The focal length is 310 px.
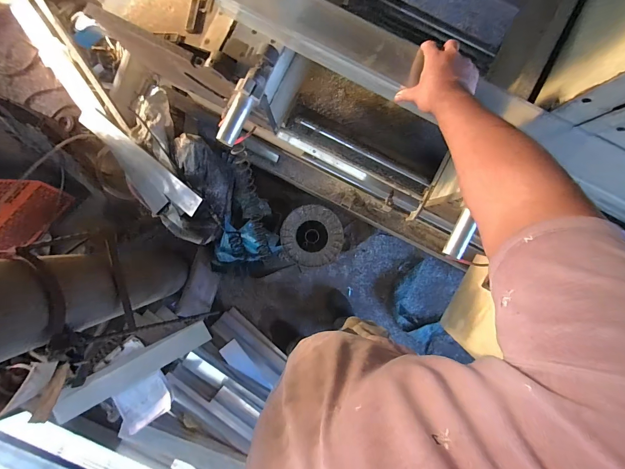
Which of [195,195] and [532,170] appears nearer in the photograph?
[532,170]

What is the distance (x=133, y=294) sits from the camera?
36.19 inches

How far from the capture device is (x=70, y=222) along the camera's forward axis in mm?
1264

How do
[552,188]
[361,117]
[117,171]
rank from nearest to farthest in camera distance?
[552,188] → [361,117] → [117,171]

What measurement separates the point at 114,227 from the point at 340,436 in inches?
55.13

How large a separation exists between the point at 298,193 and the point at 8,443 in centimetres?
163.4

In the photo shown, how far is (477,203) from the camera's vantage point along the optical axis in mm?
387

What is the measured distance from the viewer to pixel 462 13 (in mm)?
1388

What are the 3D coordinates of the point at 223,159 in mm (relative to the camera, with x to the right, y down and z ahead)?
(-376, -316, 1300)

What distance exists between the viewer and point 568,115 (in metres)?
0.551

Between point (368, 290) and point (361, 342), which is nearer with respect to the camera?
point (361, 342)

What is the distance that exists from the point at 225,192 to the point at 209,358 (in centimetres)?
65.9

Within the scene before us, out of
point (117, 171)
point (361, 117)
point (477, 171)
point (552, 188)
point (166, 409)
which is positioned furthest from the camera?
point (117, 171)

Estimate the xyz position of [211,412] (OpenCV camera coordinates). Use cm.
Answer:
(-39.5, 69.7, 120.4)

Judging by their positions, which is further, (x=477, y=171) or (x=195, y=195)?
(x=195, y=195)

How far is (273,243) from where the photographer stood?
129.0 cm

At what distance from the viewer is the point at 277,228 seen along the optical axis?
128.3 cm

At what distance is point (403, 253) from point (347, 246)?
10.21 inches

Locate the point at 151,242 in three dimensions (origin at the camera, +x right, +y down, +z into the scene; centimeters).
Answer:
(-72.9, 3.5, 139.4)

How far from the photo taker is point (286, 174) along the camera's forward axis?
1.249 metres

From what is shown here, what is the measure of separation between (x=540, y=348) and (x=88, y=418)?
158.0 centimetres

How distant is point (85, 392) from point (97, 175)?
85.0cm

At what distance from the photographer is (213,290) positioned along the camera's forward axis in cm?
137.7
